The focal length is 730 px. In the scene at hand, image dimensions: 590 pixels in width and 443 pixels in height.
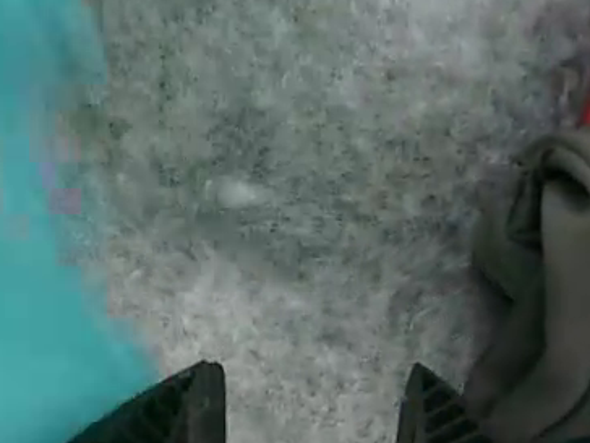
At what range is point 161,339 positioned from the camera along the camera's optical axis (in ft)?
0.58

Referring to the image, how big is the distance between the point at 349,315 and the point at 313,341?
1.1 centimetres

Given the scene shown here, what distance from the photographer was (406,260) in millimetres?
179

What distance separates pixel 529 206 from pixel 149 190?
3.33 inches

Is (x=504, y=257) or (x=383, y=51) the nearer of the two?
(x=504, y=257)

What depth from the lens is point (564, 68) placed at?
0.17 m

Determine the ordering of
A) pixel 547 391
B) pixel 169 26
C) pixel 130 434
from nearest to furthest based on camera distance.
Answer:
1. pixel 130 434
2. pixel 547 391
3. pixel 169 26

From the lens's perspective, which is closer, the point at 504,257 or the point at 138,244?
the point at 504,257

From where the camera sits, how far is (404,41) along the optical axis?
16.9 cm

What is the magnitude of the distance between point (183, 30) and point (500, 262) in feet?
0.28

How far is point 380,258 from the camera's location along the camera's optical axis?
0.585 feet

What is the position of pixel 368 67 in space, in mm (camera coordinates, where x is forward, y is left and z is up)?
(169, -17, 35)

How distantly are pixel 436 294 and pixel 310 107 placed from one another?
0.183 ft

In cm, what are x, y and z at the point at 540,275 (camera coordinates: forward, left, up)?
(12.4, -4.1, -0.9)

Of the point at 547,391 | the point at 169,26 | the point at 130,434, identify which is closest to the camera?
the point at 130,434

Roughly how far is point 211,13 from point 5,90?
48 mm

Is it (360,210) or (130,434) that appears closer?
(130,434)

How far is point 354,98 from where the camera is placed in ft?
0.56

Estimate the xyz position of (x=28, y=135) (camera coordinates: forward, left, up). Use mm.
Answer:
(163, 59, 19)

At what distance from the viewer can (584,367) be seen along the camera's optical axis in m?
0.12

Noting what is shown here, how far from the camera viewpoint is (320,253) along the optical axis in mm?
177

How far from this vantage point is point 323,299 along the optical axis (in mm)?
179

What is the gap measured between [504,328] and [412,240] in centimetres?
4.6
